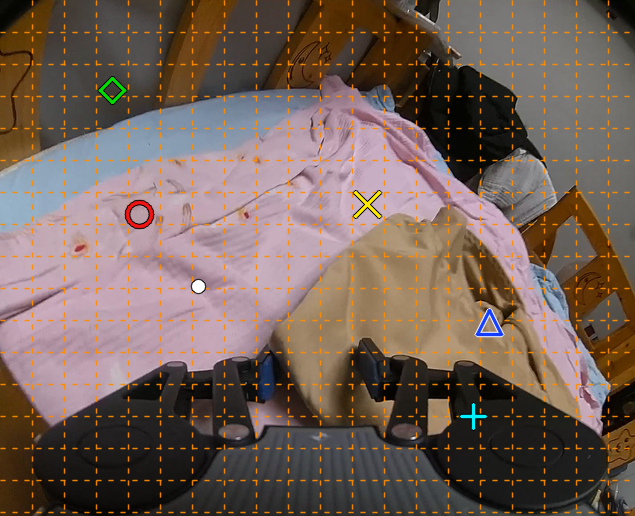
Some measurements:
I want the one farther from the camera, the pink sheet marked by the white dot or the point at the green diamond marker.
point at the green diamond marker
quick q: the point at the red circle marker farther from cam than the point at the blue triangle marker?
no
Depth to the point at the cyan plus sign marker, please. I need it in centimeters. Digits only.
6.0
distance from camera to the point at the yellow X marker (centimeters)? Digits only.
28.5
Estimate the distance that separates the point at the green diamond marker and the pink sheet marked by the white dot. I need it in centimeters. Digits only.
22.7
